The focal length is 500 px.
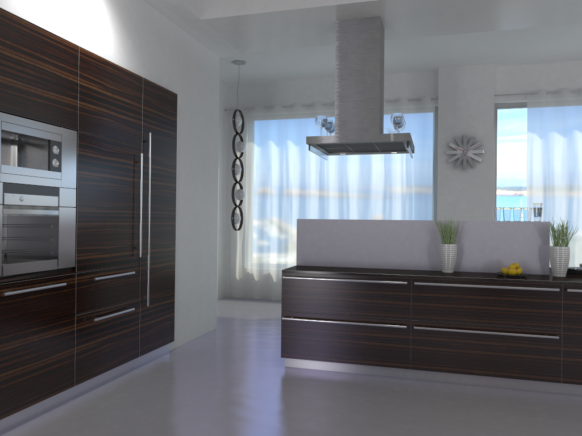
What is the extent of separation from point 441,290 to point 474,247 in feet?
2.10

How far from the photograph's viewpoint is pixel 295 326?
434 cm

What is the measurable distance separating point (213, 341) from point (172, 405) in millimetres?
1819

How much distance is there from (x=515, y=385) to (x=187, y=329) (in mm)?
3131

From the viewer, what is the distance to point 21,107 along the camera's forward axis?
3063 mm

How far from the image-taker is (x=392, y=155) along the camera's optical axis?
7.52 metres

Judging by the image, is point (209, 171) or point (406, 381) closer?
point (406, 381)

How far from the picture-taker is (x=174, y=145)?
485cm

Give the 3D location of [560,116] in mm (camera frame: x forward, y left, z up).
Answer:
(6849, -3665, 1386)

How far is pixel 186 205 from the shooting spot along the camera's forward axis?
17.1 ft

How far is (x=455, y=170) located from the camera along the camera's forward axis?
7.17 m

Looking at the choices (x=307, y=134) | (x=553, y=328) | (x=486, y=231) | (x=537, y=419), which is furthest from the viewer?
(x=307, y=134)

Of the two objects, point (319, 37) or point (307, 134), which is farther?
point (307, 134)

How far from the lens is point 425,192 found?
24.0ft

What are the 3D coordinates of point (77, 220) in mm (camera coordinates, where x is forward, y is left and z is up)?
(3547, 1506, -18)

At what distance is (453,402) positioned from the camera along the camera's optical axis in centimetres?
360

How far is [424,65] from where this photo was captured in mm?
7140

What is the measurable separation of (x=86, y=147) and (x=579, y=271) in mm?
4088

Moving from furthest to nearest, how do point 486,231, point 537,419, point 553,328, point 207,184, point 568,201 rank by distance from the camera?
point 568,201 → point 207,184 → point 486,231 → point 553,328 → point 537,419

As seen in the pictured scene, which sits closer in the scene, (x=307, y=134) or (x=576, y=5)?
(x=576, y=5)

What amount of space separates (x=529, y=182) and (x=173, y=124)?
4.94 m

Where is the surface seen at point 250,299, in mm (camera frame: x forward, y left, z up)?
(8111, 654, -1312)

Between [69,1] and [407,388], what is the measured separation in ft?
12.4
